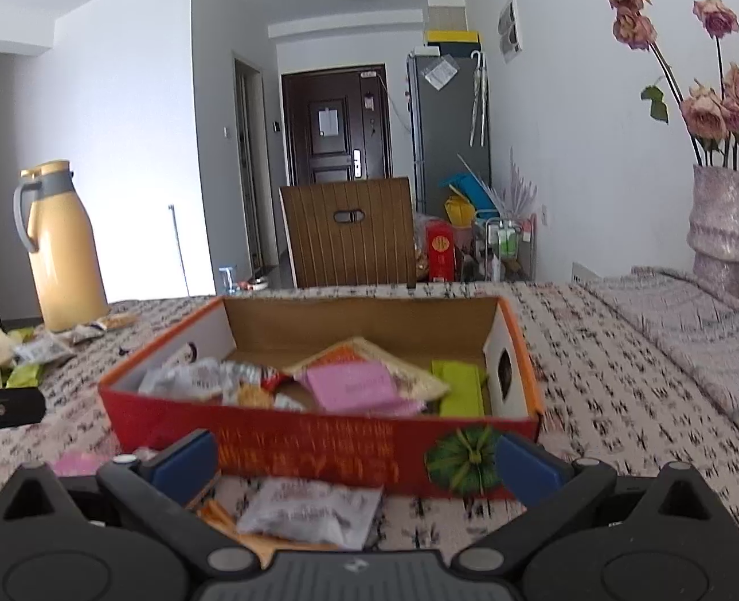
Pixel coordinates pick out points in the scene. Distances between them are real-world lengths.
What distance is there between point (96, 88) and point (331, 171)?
2721 mm
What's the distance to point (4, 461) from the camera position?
276 mm
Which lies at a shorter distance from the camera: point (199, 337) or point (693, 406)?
point (693, 406)
